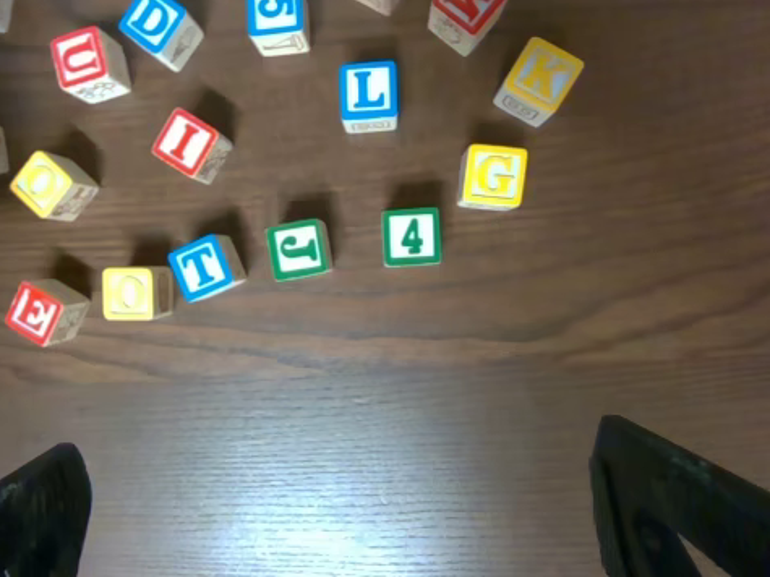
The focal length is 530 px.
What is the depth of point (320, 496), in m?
0.324
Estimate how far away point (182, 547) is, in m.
0.337
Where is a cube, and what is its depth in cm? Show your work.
Pixel: (89, 59)
Endpoints: (58, 75), (123, 56)
Size in the image = sqrt((123 - 58)^2 + (75 - 56)^2) = 68 px
Real size: about 3.9 cm
Distance from the camera = focal length * real size / size in the image = 530 * 3.9 / 68 = 30.4 cm
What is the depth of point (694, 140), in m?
0.290
